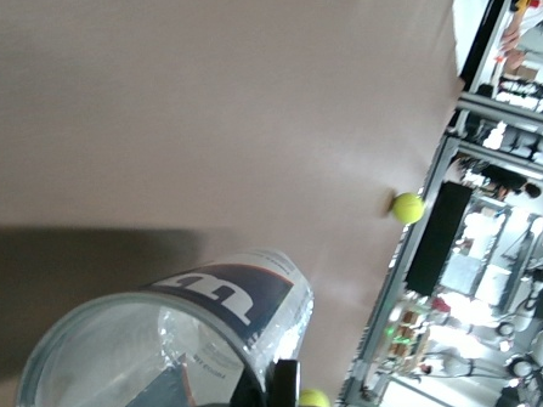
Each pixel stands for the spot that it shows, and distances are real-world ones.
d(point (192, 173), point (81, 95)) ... 10.0cm
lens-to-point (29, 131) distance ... 18.4cm
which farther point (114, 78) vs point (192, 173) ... point (192, 173)
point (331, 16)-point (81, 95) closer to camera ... point (81, 95)
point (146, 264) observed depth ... 28.1cm
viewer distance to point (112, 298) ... 14.3cm
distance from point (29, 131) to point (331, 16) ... 27.8cm
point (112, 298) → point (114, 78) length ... 11.0cm
